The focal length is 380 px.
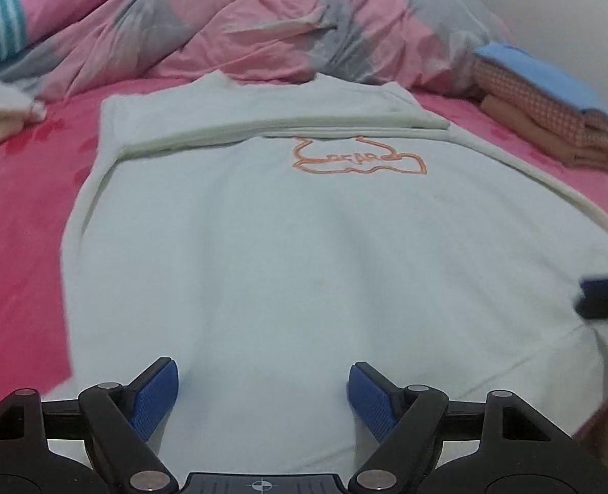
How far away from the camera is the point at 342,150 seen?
361 millimetres

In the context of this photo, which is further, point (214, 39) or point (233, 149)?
point (214, 39)

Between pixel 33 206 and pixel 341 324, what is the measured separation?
0.245 metres

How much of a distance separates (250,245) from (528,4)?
1.792m

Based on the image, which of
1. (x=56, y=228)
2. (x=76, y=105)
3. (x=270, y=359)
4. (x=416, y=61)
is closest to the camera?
(x=270, y=359)

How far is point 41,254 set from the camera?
0.647ft

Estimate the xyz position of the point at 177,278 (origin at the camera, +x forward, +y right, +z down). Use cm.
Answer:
(19.1, -6.5, 1.6)

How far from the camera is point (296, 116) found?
0.387 metres

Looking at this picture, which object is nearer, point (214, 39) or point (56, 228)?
point (56, 228)

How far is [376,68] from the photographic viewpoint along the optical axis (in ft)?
2.044

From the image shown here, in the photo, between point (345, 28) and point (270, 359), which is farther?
point (345, 28)

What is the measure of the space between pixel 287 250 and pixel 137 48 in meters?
0.524

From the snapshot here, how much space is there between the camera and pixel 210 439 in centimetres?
12.4

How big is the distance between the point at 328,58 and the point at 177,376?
0.598 meters

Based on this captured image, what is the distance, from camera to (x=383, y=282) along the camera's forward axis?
207mm

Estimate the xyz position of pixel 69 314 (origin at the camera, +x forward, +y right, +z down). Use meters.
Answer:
(0.160, -0.114, 0.032)

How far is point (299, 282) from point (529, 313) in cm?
14.1

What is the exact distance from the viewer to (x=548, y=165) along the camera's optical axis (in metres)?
0.497

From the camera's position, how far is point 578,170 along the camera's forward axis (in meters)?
0.514

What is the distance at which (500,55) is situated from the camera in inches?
24.00

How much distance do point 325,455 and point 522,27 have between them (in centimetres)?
184.4

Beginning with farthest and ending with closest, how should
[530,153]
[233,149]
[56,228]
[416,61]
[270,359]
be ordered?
[416,61]
[530,153]
[233,149]
[56,228]
[270,359]

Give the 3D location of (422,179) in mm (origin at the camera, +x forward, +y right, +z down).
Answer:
(329, 106, -61)
